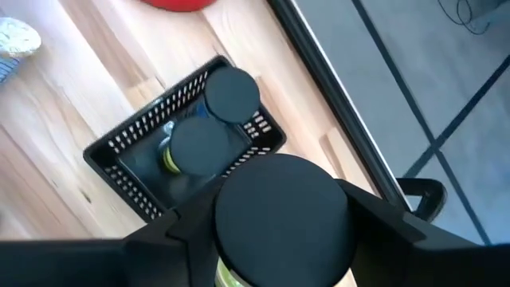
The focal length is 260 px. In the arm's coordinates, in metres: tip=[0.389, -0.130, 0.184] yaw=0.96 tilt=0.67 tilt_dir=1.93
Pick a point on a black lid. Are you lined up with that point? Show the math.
Black lid: pixel (284, 209)
Going straight down, the gripper lands at: (280, 188)
Error right in the image ≈ -0.013 m
Error up in the image ≈ -0.007 m
Image right, in the arm's axes = (cos(yaw), sin(yaw)) = (cos(0.96), sin(0.96)) = (0.574, 0.819)
Image up, in the arm's axes = (-sin(yaw), cos(yaw)) = (-0.819, 0.574)
Move = error right · image right + error up · image up = -0.013 · (0.574, 0.819) + (-0.007) · (-0.819, 0.574) = (-0.002, -0.015) m
Target = tip + move = (0.389, -0.130) + (-0.002, -0.015) = (0.387, -0.145) m
Distance to move = √((-0.002)² + (-0.015)²) = 0.015 m
Lined up (within 0.02 m)? 0.015 < 0.02, so yes
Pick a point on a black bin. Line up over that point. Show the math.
Black bin: pixel (127, 155)
Going straight down, the gripper lands at: (280, 188)
Error right in the image ≈ -0.067 m
Error up in the image ≈ 0.033 m
Image right, in the arm's axes = (cos(yaw), sin(yaw)) = (cos(0.96), sin(0.96)) = (0.574, 0.819)
Image up, in the arm's axes = (-sin(yaw), cos(yaw)) = (-0.819, 0.574)
Move = error right · image right + error up · image up = -0.067 · (0.574, 0.819) + 0.033 · (-0.819, 0.574) = (-0.065, -0.036) m
Target = tip + move = (0.389, -0.130) + (-0.065, -0.036) = (0.324, -0.166) m
Distance to move = √((-0.065)² + (-0.036)²) = 0.074 m
Lined up to begin with (within 0.02 m)? 0.074 ≥ 0.02, so no
